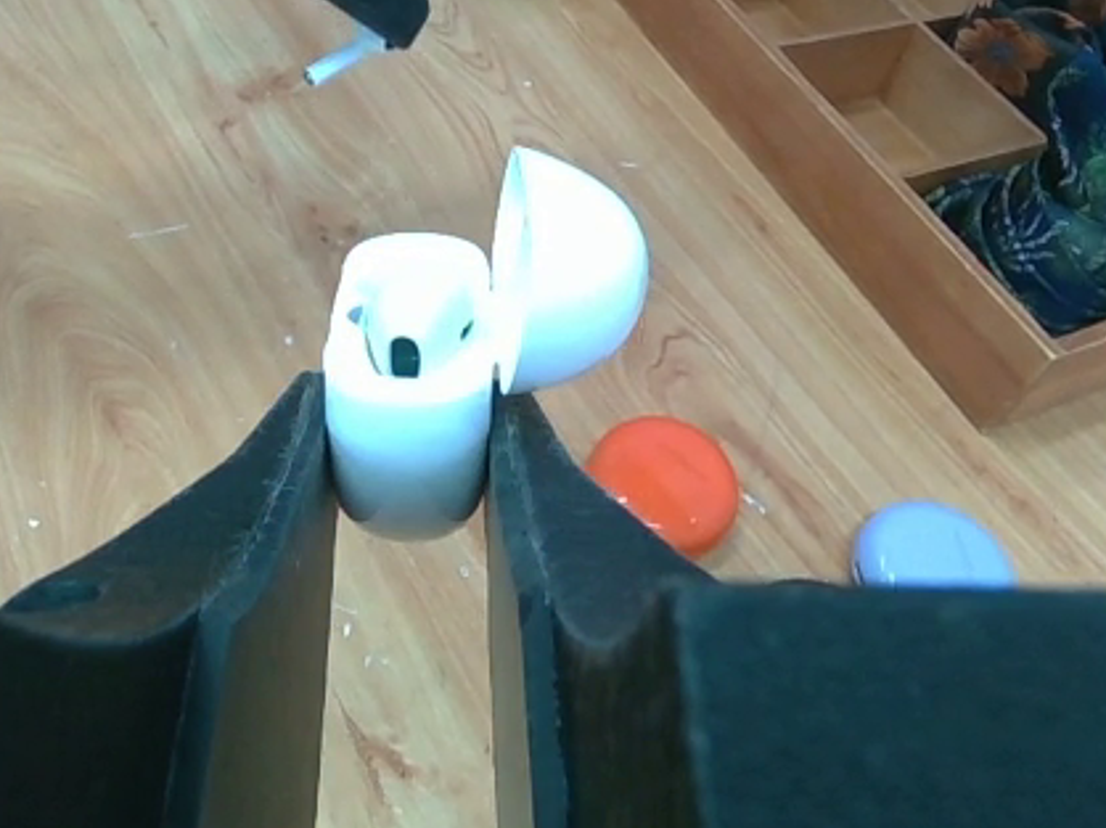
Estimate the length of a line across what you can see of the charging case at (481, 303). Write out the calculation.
Physical span ≈ 4.8 cm
Edge pixels: (333, 470), (593, 177)
Span in pixels = √((593 − 333)² + (470 − 177)²) = 392 px
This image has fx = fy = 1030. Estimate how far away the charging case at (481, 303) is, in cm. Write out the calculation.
Distance from the camera = focal length × physical span / span in pixels = 1030 × 4.8 / 392 = 12.6 cm
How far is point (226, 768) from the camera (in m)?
0.073
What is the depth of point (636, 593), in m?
0.076
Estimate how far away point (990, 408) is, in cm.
37.2
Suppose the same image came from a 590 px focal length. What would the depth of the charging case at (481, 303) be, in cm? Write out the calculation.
Distance from the camera = focal length × physical span / span in pixels = 590 × 4.8 / 392 = 7.2 cm
